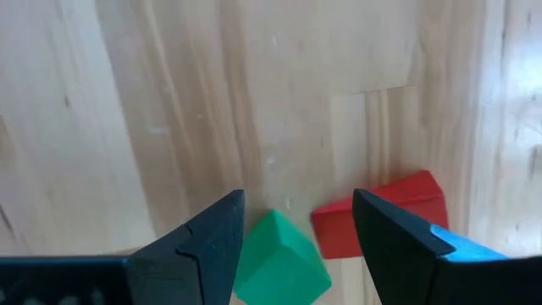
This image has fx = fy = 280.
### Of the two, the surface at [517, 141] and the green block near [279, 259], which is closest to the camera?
green block near [279, 259]

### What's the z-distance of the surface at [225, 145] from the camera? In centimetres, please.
12.6

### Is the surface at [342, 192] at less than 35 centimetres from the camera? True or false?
true

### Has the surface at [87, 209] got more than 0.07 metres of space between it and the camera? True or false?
true

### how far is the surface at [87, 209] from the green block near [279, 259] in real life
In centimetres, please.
8.9

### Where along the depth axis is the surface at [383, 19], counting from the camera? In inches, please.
4.9

